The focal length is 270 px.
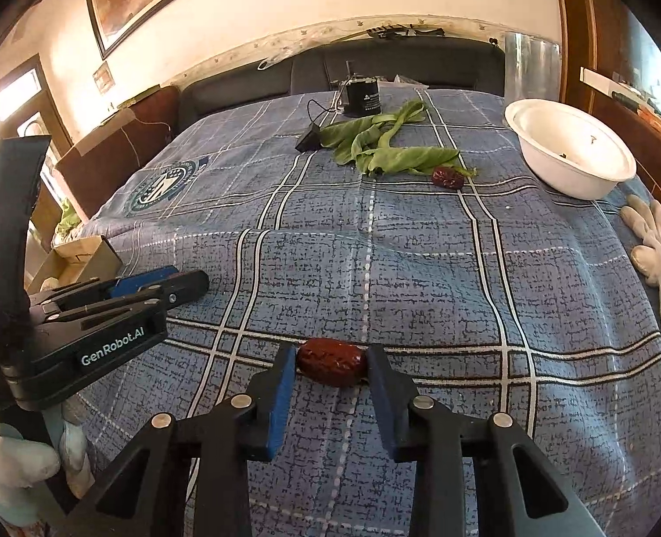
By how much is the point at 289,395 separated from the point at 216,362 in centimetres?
6.8

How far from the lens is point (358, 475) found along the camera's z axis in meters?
0.088

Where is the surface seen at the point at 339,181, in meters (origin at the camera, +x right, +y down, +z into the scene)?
(0.008, -0.076, 0.228)

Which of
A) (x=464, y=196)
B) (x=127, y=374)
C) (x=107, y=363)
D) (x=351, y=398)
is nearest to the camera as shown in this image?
(x=107, y=363)

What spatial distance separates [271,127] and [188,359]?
0.362 metres

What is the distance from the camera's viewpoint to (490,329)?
11.0 cm

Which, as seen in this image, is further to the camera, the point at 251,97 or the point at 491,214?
the point at 251,97

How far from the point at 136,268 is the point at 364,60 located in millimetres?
1156

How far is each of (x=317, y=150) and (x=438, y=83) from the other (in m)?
0.978

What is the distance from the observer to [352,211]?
18.6 centimetres

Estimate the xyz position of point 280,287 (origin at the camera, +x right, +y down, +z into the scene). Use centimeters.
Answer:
(-2.9, 1.1, 15.7)

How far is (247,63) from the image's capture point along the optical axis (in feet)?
3.793

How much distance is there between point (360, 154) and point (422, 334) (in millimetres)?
173

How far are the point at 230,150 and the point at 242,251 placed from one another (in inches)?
10.08

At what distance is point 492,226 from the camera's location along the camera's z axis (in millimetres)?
158

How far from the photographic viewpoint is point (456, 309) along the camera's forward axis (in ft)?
0.399

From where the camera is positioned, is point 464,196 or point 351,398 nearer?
point 351,398

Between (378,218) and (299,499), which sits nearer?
(299,499)

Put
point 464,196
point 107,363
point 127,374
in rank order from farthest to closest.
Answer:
1. point 464,196
2. point 127,374
3. point 107,363

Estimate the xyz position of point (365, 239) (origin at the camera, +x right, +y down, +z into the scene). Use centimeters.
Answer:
(2.2, -1.8, 16.6)

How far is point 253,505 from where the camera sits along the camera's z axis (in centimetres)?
8.2

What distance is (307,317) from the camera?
143mm

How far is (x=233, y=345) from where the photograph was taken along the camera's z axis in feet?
0.460
